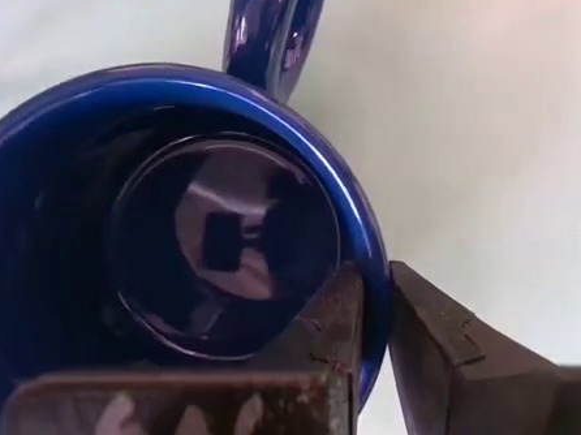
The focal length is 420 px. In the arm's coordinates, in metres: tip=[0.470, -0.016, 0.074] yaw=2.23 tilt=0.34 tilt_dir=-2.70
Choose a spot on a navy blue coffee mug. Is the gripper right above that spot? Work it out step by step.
Navy blue coffee mug: at (149, 228)
Going straight down, the gripper lands at: (346, 248)
Error right in the picture ≈ -0.066 m
Error up in the picture ≈ 0.012 m
Picture right, in the arm's axes = (cos(yaw), sin(yaw)) = (cos(2.23), sin(2.23)) = (-0.612, 0.790)
Picture up, in the arm's axes = (-sin(yaw), cos(yaw)) = (-0.790, -0.612)
Move = error right × picture right + error up × picture up = -0.066 × (-0.612, 0.790) + 0.012 × (-0.790, -0.612) = (0.031, -0.059) m
Goal = tip + move = (0.470, -0.016) + (0.031, -0.059) = (0.501, -0.075) m
Distance to move = √(0.031² + (-0.059)²) = 0.067 m
Lined up (within 0.02 m)? 0.067 ≥ 0.02, so no
